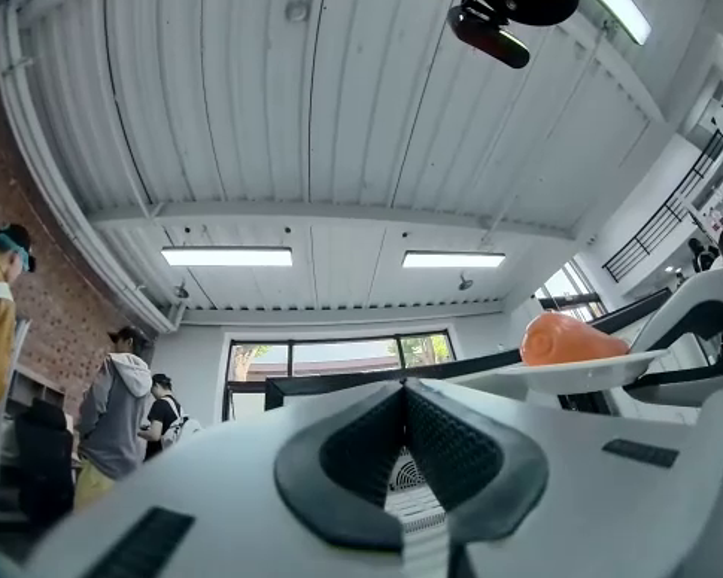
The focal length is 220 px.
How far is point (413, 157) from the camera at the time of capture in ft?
5.093

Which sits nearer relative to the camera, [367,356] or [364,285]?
[364,285]

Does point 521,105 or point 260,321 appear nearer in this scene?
point 521,105

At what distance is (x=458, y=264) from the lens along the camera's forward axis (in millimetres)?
2130

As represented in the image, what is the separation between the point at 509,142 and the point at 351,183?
1396 millimetres

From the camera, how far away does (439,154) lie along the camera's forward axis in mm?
1528

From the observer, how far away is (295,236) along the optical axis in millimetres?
2147

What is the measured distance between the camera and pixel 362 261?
2.559 meters

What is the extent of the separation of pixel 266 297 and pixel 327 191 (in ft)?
6.032

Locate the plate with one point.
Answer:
[579,371]

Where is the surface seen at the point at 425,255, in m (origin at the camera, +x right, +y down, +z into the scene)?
(0.578, -0.305, 1.965)

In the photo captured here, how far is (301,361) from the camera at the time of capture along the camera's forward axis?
132.57 inches

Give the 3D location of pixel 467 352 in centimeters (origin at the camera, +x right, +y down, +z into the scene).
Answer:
(171.9, 108.0, 340.5)

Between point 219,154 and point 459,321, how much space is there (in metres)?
3.919

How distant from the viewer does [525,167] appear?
1578mm

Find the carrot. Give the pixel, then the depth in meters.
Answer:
(570, 337), 0.092 meters

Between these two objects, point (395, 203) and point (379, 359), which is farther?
point (379, 359)

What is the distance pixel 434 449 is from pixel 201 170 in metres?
2.138

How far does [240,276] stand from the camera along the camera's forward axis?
8.541 ft
